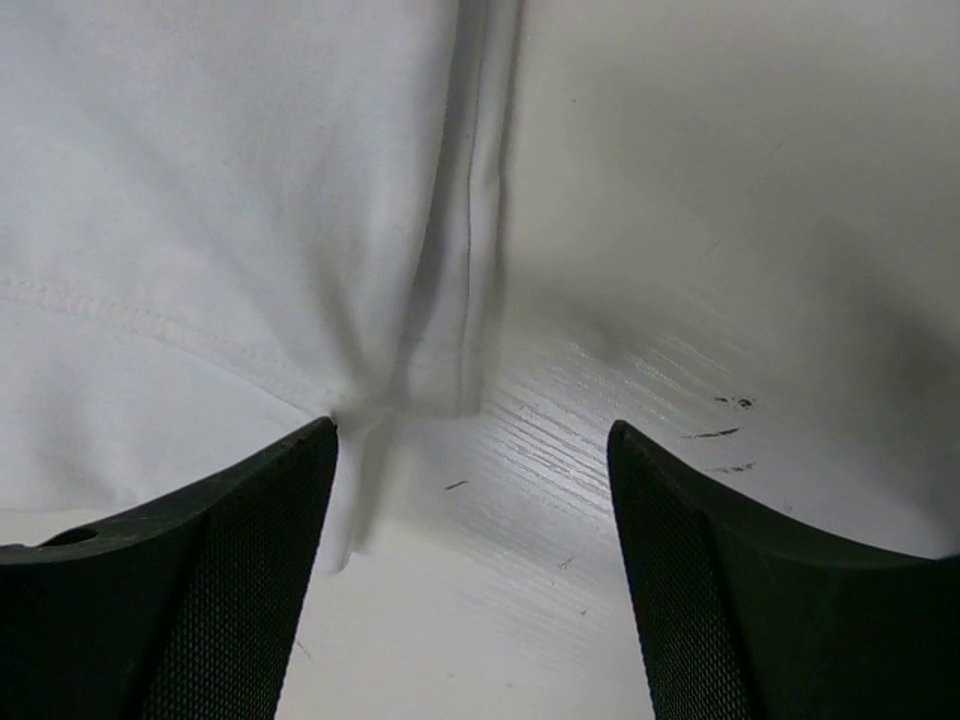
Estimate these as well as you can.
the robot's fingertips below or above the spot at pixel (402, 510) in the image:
above
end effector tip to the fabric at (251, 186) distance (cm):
8.2
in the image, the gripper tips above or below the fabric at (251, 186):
below
